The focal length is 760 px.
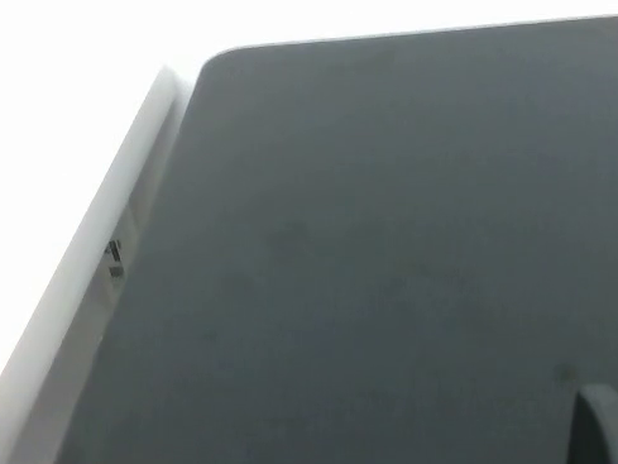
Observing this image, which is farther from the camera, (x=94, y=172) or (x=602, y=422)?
(x=94, y=172)

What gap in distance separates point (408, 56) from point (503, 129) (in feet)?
0.391

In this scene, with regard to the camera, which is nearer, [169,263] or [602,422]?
[602,422]

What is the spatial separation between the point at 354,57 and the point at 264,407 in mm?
311

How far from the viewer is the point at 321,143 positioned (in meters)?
0.467

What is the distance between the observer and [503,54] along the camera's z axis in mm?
524

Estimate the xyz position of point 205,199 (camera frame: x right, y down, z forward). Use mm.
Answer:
(-59, -19, 439)

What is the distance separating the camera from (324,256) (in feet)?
1.265

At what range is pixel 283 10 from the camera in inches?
22.97

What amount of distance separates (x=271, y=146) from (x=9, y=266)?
6.48 inches

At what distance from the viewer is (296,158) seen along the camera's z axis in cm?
45.9

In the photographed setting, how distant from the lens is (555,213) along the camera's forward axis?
38.6 cm

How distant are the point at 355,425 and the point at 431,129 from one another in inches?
8.64

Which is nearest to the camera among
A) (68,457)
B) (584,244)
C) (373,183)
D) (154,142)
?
(68,457)

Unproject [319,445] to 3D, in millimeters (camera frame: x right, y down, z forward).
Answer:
(4, 84, 299)

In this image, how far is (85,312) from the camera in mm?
416

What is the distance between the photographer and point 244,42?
1.969ft

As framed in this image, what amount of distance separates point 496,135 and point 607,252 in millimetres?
115

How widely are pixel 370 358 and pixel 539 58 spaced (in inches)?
11.09

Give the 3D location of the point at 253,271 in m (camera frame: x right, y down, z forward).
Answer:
(-0.028, 0.020, 0.384)

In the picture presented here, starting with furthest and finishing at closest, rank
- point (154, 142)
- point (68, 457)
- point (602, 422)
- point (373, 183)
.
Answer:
point (154, 142)
point (373, 183)
point (68, 457)
point (602, 422)

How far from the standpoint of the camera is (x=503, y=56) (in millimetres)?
523

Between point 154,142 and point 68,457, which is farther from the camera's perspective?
point 154,142
